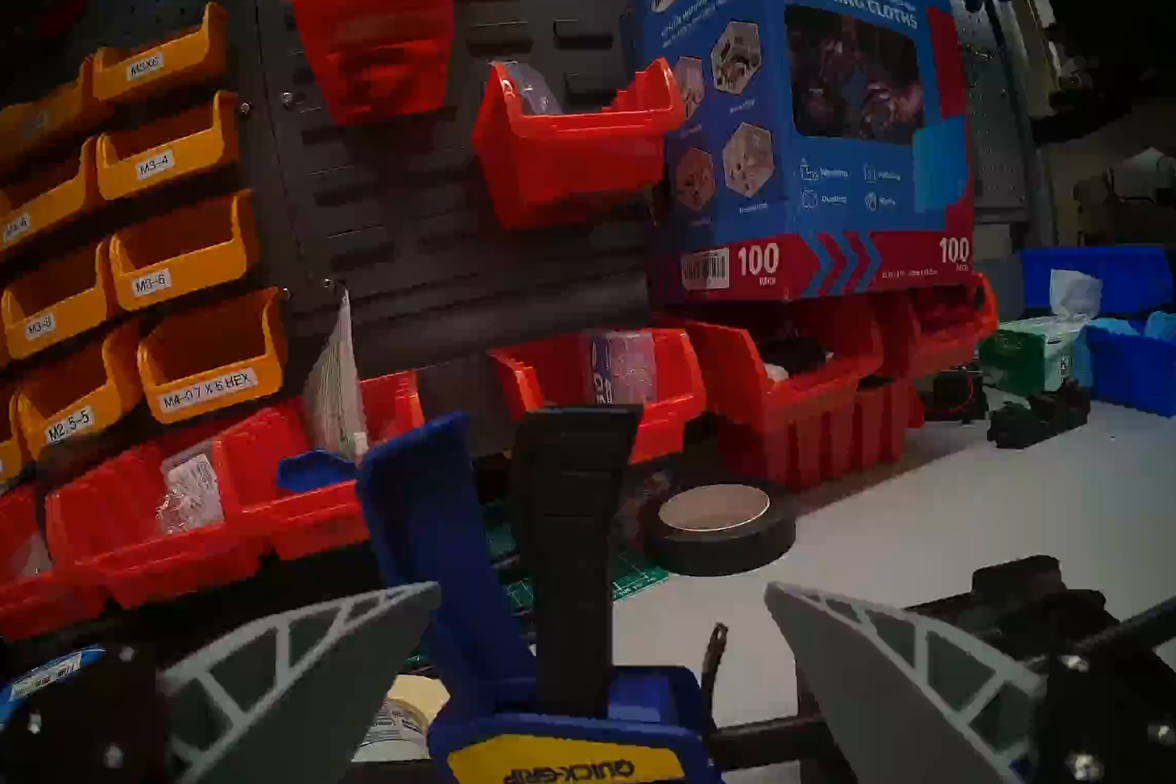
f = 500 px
**Question:** Edge to edge, how wide is the black tape roll?
**Answer:** around 10.0cm

**Question:** Which is the closer of the two, the black tape roll or the tissue box at pixel (x=820, y=155)?
**Answer:** the tissue box

